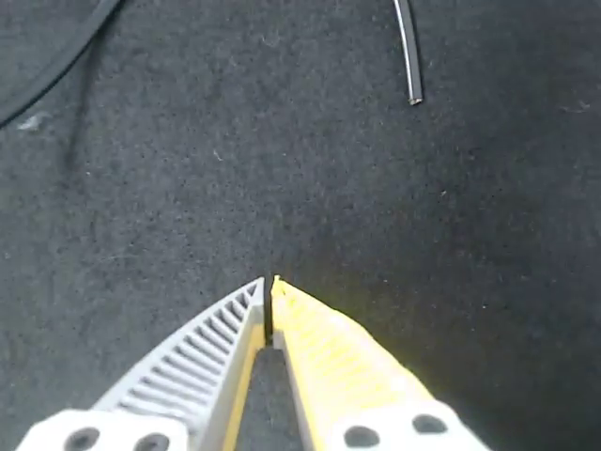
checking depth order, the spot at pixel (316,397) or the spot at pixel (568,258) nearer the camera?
The spot at pixel (316,397).
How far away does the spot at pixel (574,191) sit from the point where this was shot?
About 0.129 m.
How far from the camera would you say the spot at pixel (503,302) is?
About 0.129 m.
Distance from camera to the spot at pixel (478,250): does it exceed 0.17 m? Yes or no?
No.
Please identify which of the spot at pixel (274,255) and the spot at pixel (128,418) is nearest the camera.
The spot at pixel (128,418).
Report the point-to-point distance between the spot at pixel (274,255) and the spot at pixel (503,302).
About 0.071 m.
